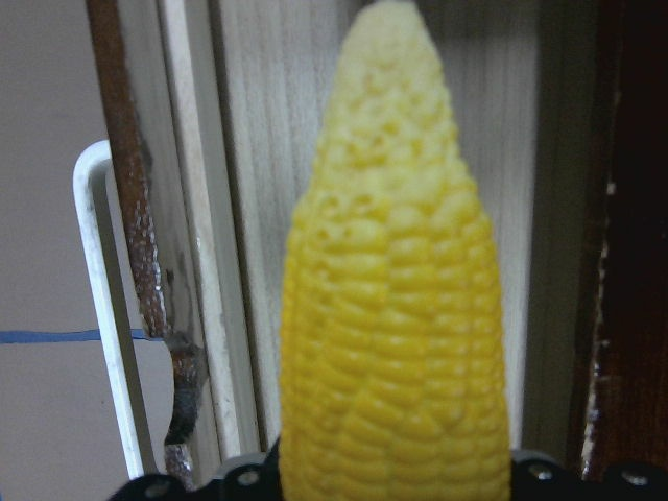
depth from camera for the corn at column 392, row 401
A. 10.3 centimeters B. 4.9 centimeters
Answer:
A
